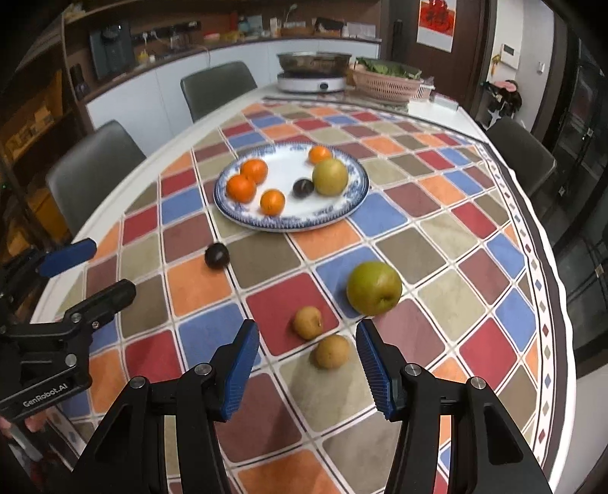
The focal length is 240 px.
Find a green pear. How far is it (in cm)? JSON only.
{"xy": [374, 288], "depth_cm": 17.9}
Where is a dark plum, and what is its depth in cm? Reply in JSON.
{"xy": [217, 255], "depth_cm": 22.3}
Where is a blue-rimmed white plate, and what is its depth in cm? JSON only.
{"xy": [357, 190], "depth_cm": 29.3}
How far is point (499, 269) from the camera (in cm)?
23.4
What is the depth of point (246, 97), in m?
0.646
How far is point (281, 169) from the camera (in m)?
0.342
